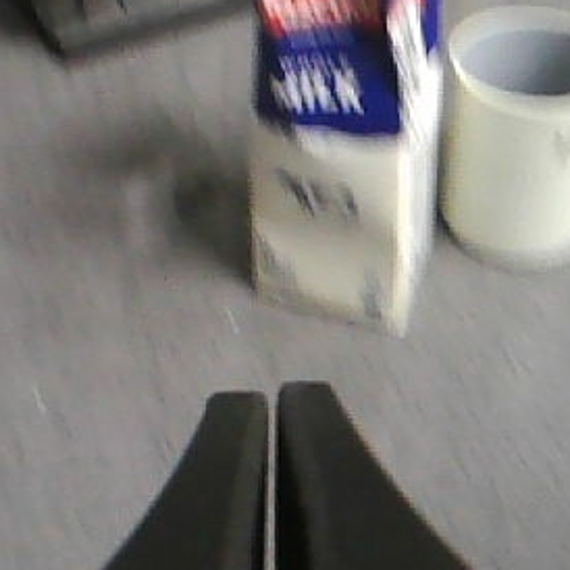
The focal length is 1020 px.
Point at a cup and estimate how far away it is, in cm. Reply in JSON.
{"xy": [539, 84], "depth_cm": 53.4}
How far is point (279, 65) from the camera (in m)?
0.41
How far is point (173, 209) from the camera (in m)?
0.56
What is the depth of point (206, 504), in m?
0.09
